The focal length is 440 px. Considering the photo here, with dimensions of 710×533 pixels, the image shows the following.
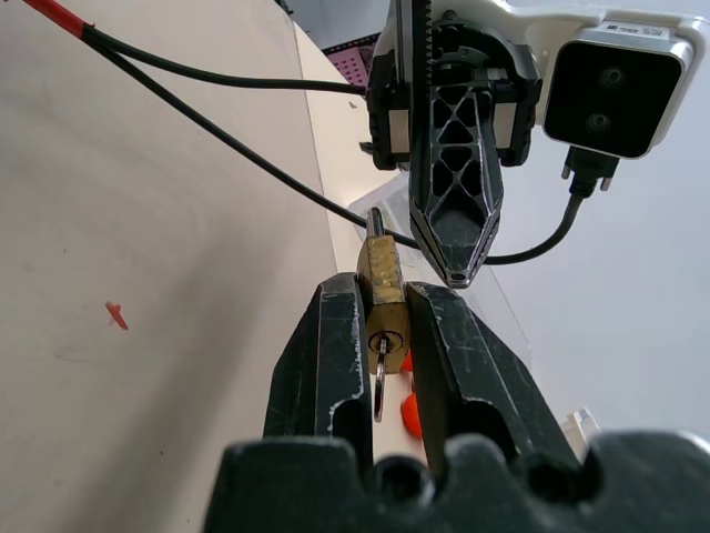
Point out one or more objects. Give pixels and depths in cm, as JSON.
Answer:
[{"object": "brass padlock", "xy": [383, 287], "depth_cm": 9.5}, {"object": "key", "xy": [379, 358], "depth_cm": 9.8}]

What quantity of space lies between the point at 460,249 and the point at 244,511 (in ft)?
0.28

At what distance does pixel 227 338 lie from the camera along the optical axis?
25.2 cm

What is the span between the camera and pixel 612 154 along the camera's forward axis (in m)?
0.17

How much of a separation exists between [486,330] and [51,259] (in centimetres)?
18.8

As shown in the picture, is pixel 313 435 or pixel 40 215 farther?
pixel 40 215

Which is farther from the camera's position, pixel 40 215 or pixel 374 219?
pixel 40 215

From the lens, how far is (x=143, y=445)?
0.18 m

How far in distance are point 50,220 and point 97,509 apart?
12.2cm

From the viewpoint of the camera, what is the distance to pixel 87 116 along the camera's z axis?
0.24 m

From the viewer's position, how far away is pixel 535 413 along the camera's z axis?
62 mm

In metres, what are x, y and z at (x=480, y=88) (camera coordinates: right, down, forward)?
(0.043, -0.058, 0.143)

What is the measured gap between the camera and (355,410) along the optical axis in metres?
0.06

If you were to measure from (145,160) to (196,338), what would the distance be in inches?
4.42

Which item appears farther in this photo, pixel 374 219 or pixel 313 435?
pixel 374 219

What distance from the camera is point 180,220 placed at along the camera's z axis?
0.26 metres

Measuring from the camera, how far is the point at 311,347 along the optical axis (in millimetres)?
71

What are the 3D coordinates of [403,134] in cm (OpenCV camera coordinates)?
(1.9, -4.8, 16.1)
